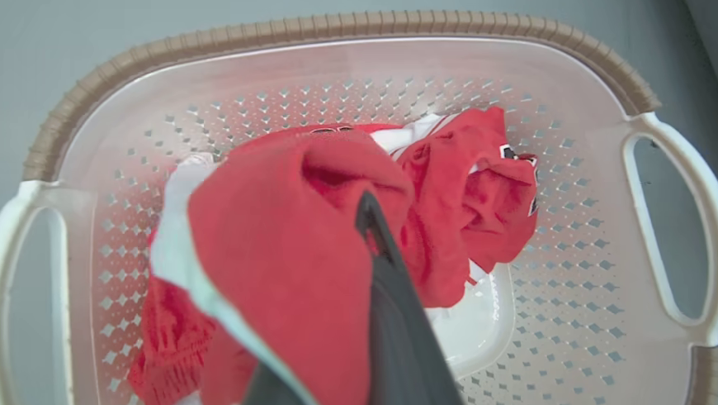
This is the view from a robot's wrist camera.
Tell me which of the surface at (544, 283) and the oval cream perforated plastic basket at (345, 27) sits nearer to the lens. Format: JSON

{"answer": "oval cream perforated plastic basket at (345, 27)"}

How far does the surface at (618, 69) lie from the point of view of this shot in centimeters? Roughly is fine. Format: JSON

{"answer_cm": 20}

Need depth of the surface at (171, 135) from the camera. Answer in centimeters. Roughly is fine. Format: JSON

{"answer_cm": 22}

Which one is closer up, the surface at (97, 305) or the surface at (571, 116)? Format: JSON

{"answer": "surface at (97, 305)"}

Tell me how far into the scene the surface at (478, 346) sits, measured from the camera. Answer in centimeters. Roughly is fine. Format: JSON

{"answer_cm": 31}

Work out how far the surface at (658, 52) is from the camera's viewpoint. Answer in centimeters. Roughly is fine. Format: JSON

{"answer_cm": 40}

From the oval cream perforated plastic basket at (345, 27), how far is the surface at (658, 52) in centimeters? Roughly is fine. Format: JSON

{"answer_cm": 38}

